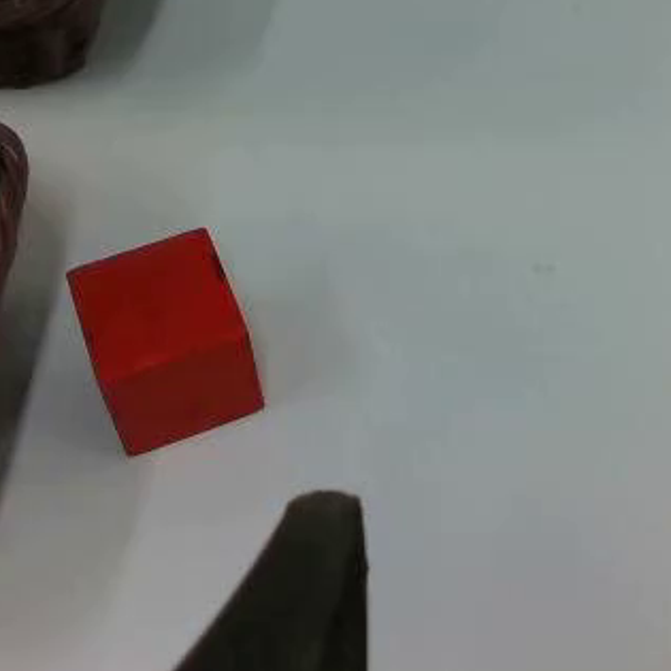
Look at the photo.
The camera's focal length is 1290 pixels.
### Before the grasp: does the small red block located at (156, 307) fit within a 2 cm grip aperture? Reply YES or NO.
NO

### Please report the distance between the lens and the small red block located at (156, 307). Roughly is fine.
42 cm

